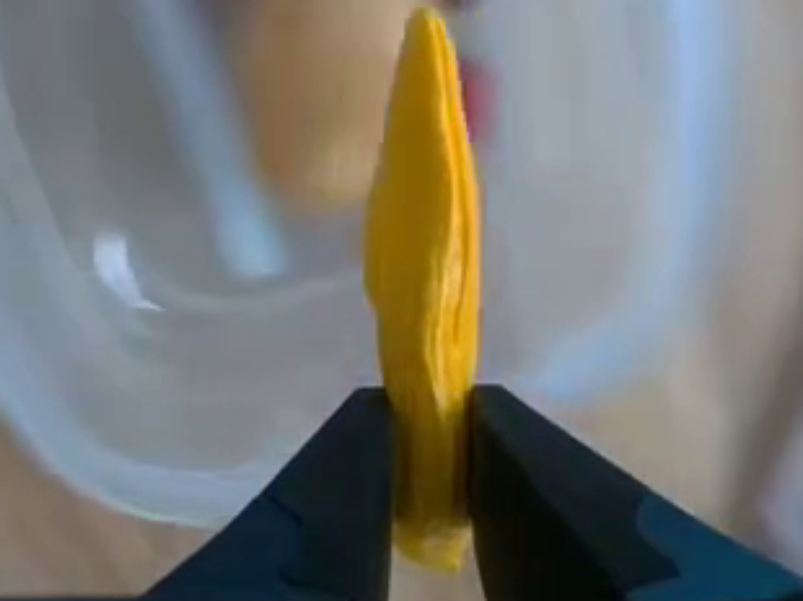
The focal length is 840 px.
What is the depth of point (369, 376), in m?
0.25
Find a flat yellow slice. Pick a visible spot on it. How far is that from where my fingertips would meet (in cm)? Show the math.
Where the fingertips would meet: pixel (433, 425), depth ≈ 10.9 cm
Flat yellow slice: pixel (423, 237), depth ≈ 10.3 cm
Forward = object depth - fingertip depth = 10.3 - 10.9 = -0.6 cm
Right of the fingertips ≈ -0.2 cm
Down from the fingertips ≈ -2.4 cm
Straight-line distance = √(forward² + right² + down²) = √((-0.6)² + (-0.2)² + (-2.4)²) = 2.5 cm
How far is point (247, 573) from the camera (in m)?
0.06
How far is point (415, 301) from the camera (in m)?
0.10
